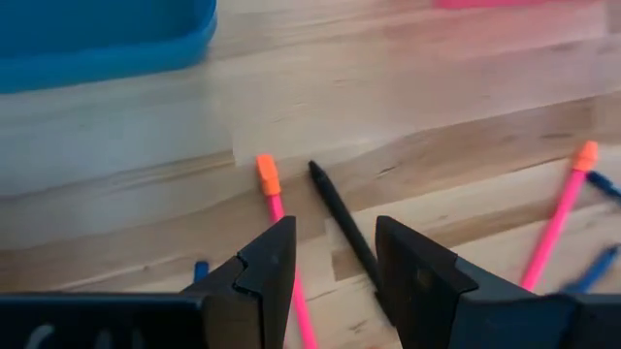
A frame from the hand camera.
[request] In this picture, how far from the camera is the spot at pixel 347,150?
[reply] 0.204 meters
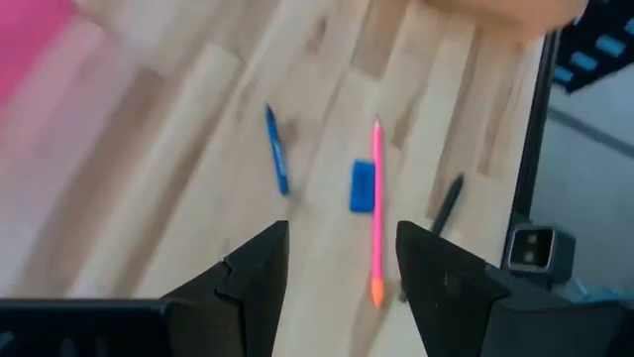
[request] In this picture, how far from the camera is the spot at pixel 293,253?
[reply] 0.291 meters
